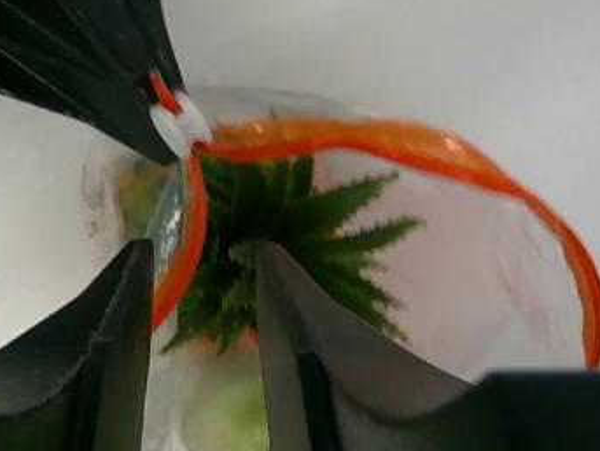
viewer distance to point (476, 49) (mm)	496
estimated depth of point (413, 27) (mm)	484
Distance (point (581, 58), point (343, 69)) (mm)	182
